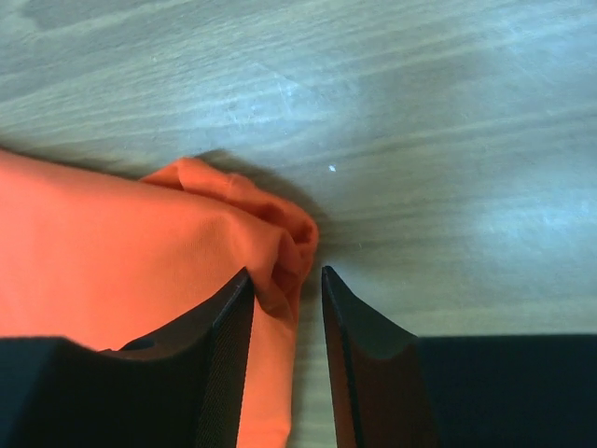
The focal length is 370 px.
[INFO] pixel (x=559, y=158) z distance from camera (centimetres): 12
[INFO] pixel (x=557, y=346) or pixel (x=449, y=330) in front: pixel (x=557, y=346)
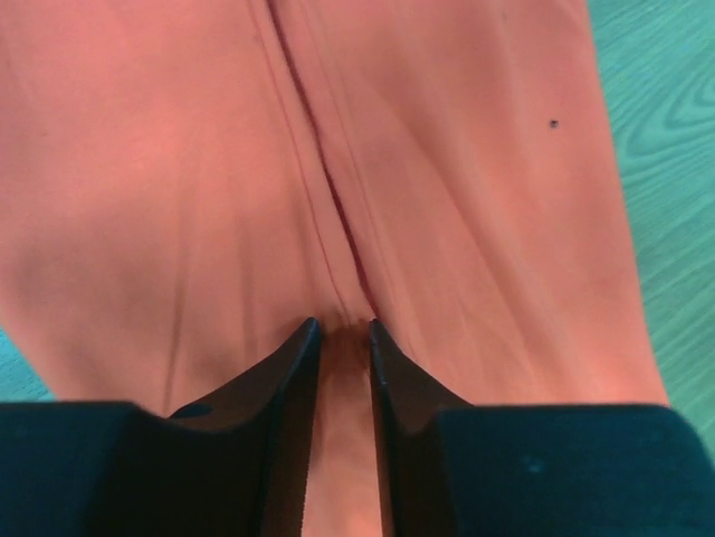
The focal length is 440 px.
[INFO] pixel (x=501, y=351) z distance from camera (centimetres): 17
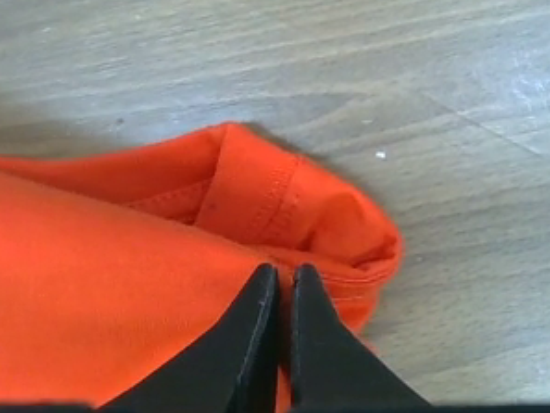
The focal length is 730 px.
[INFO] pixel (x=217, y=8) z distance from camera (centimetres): 23
